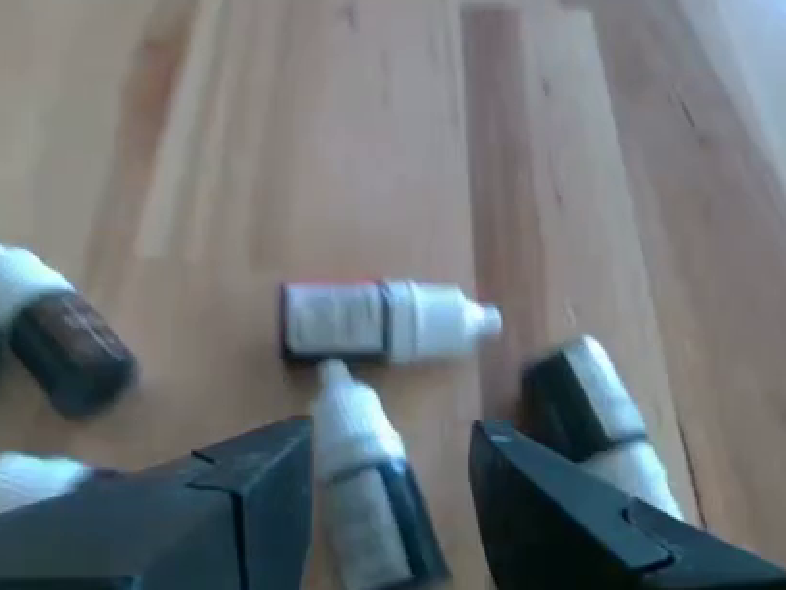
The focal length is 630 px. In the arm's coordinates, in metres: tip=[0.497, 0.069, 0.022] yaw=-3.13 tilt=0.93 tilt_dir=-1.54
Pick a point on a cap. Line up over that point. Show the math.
Cap: pixel (357, 440)
Spot straight below the gripper: (398, 465)
Gap right in the picture ~ -0.007 m
Gap up in the picture ~ 0.005 m
Picture right, in the arm's axes = (cos(yaw), sin(yaw)) = (cos(-3.13), sin(-3.13)) = (-1.000, -0.012)
Picture up, in the arm's axes = (-sin(yaw), cos(yaw)) = (0.012, -1.000)
Move = gap right * picture right + gap up * picture up = -0.007 * (-1.000, -0.012) + 0.005 * (0.012, -1.000) = (0.007, -0.005) m
Goal = tip + move = (0.497, 0.069) + (0.007, -0.005) = (0.504, 0.064) m
Length of the move = sqrt(0.007**2 + (-0.005)**2) = 0.009 m
Lined up before moving (within 0.02 m)? 0.009 < 0.02, so yes
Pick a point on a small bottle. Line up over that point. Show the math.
Small bottle: pixel (74, 355)
Spot straight below the gripper: (398, 465)
Gap right in the picture ~ -0.066 m
Gap up in the picture ~ 0.023 m
Picture right, in the arm's axes = (cos(yaw), sin(yaw)) = (cos(-3.13), sin(-3.13)) = (-1.000, -0.012)
Picture up, in the arm's axes = (-sin(yaw), cos(yaw)) = (0.012, -1.000)
Move = gap right * picture right + gap up * picture up = -0.066 * (-1.000, -0.012) + 0.023 * (0.012, -1.000) = (0.066, -0.022) m
Goal = tip + move = (0.497, 0.069) + (0.066, -0.022) = (0.563, 0.047) m
Length of the move = sqrt(0.066**2 + (-0.022)**2) = 0.070 m
Lined up before moving (within 0.02 m)? 0.070 >= 0.02, so no
